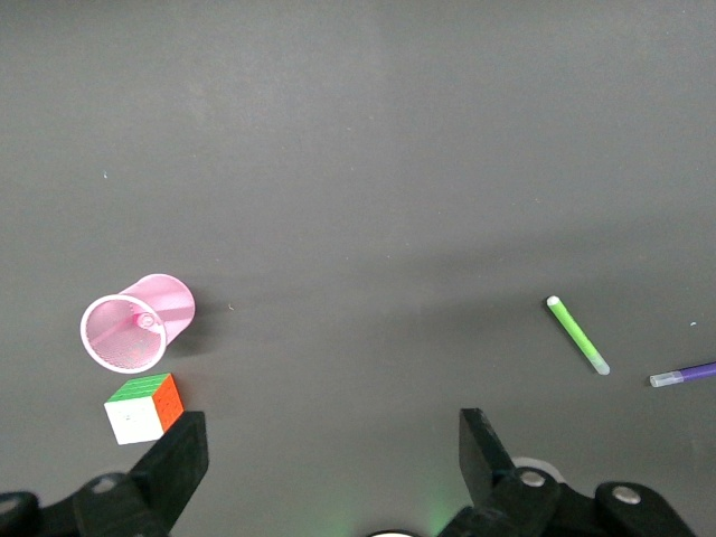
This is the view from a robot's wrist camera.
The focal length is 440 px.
How far away does the spot at (337, 122) sit from the point where this was shot?
Answer:
487 mm
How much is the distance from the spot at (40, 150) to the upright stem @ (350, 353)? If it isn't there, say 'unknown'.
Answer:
unknown
Estimate how far from the lens the spot at (651, 294) is.
Answer:
541 mm
